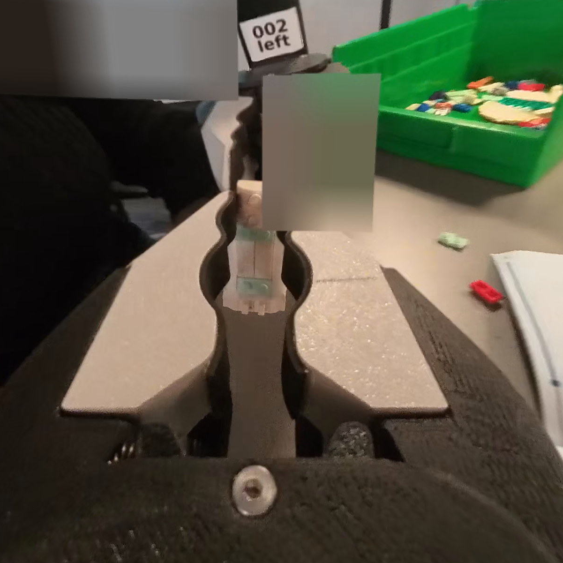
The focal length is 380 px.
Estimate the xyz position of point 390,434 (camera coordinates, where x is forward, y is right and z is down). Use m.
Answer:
(0.066, 0.017, 0.024)

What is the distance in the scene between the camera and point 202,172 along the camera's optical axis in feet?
1.153

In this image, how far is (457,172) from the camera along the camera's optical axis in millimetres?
342

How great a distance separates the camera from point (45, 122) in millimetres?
260

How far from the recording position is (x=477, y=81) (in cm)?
51.9

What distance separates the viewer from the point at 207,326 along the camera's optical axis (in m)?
0.081

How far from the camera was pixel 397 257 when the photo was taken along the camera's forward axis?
0.266 metres

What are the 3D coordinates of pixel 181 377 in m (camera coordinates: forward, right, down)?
(0.071, -0.019, 0.017)

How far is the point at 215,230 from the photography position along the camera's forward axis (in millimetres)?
107

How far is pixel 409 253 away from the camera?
0.269m

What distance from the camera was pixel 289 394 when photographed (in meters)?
0.083

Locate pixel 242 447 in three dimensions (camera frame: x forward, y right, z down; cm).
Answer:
(18.4, -1.9, 7.3)
